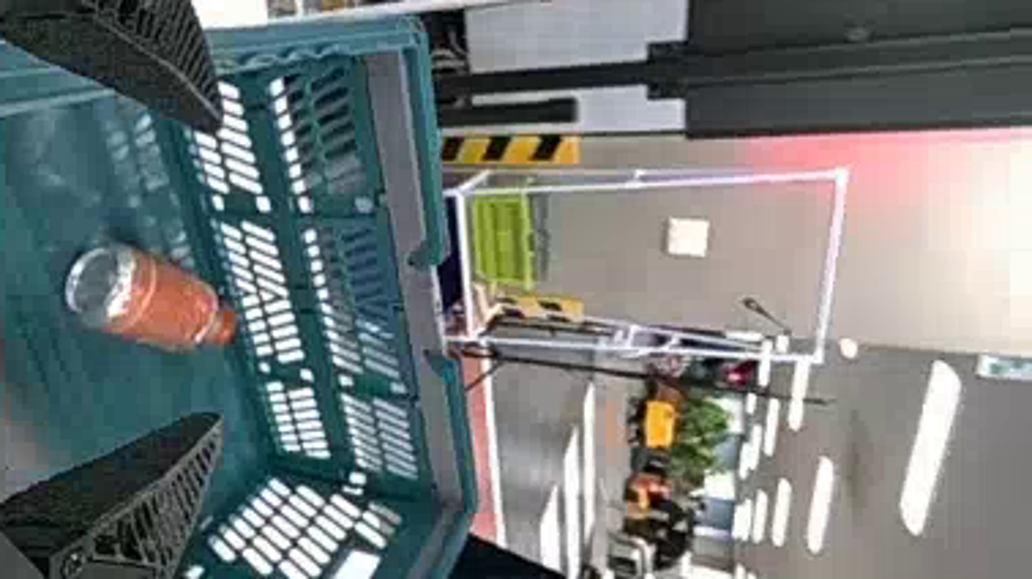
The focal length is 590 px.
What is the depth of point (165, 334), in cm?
44.5
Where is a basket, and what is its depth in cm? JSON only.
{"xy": [421, 274], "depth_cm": 46.5}
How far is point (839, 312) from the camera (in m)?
1.958
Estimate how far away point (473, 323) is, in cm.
211.1
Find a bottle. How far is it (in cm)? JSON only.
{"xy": [154, 301], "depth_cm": 42.5}
